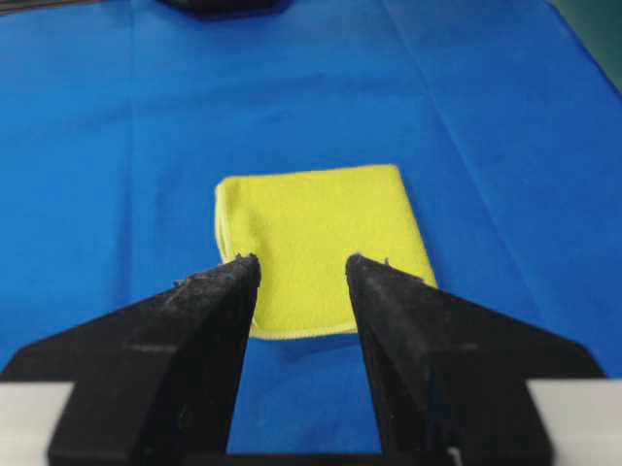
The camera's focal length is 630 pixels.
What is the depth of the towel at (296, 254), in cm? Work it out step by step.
Physical span ≈ 14.5 cm
Endpoints: (224, 261), (423, 243)
Span in pixels = √((423 − 224)² + (261 − 243)²) = 200 px
Depth = focal length × physical span ÷ span in pixels = 630 × 14.5 ÷ 200 = 45.7 cm
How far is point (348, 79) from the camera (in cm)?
62.8
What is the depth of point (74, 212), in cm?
51.1
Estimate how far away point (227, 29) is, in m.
0.705
